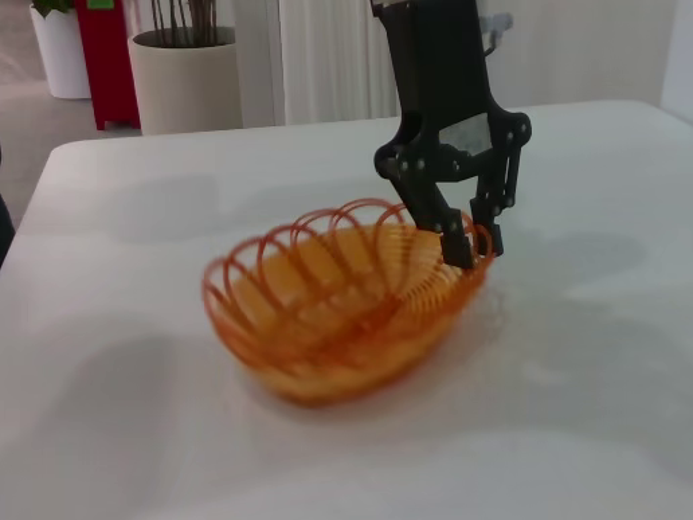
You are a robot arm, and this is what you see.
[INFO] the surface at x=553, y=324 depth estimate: 18 inches.
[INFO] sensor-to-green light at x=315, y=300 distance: No green light visible.
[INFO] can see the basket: Yes.
